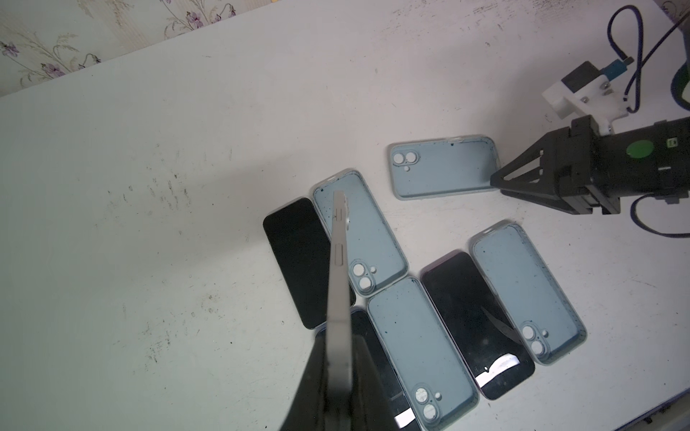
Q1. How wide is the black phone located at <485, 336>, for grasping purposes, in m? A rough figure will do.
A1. about 0.07 m

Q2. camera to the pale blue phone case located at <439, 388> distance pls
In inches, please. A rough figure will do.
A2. about 11 in

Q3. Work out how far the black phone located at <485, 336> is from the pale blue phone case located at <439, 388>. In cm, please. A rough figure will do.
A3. about 8 cm

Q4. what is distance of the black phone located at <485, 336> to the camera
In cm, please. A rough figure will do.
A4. about 29 cm

